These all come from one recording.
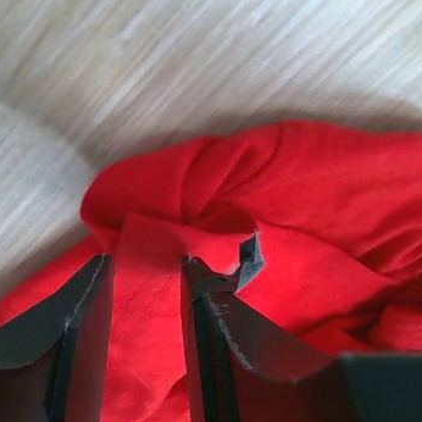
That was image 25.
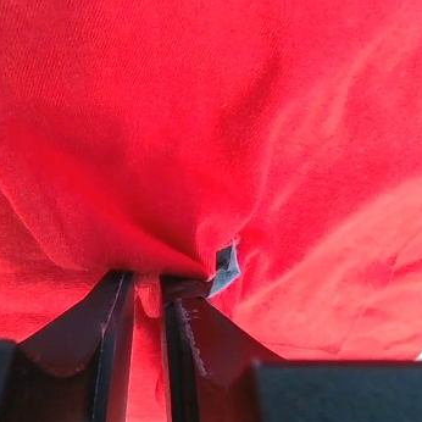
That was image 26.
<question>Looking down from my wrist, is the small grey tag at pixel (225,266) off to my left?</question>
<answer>no</answer>
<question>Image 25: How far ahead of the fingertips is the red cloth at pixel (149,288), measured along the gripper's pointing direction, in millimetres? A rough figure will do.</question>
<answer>8 millimeters</answer>
